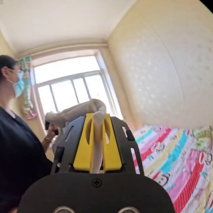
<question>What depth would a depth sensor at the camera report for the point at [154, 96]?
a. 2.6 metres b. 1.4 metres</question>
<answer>b</answer>
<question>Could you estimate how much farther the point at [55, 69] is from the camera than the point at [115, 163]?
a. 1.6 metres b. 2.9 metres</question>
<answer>a</answer>
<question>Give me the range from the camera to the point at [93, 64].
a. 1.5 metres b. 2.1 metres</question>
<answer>b</answer>
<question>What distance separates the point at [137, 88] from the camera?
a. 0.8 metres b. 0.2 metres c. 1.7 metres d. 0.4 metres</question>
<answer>c</answer>
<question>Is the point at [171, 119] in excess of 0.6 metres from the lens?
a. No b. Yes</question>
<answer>b</answer>
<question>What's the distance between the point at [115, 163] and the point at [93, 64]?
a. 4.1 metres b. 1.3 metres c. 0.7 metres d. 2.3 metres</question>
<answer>d</answer>
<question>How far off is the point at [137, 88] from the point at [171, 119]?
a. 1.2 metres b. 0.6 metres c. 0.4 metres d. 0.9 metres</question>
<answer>d</answer>
